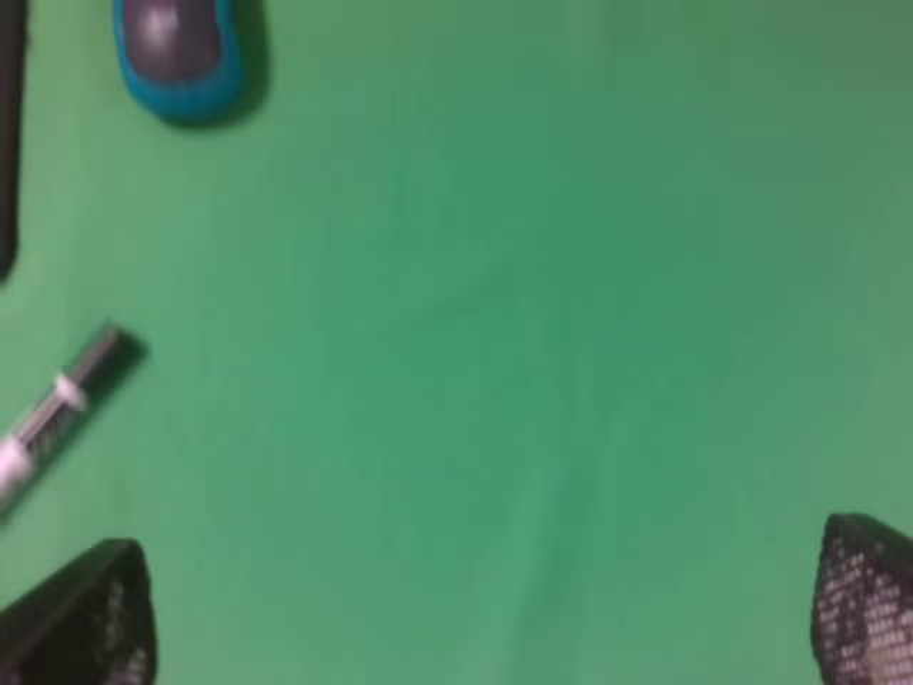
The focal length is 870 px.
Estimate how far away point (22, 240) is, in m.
0.410
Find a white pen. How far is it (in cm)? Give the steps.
Pixel: (59, 408)
Endpoints: (36, 403), (70, 429)
Apparent size = sqrt((70 - 36)^2 + (429 - 403)^2) = 43 px
Real size: about 1.8 cm
Depth = focal length * real size / apparent size = 870 * 1.8 / 43 = 36.4 cm
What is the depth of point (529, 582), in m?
0.385
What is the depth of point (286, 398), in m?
0.399
